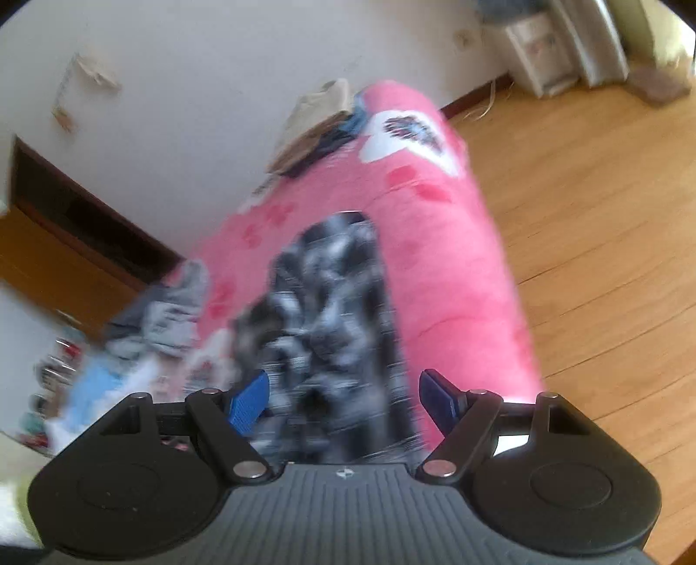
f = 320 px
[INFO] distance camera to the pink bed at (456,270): 29.0 centimetres
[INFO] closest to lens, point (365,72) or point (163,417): point (163,417)
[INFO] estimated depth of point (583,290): 61.5 centimetres
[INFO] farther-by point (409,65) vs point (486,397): 104.3 centimetres
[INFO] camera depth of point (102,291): 207.4 centimetres
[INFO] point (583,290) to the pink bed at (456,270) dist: 55.8 centimetres
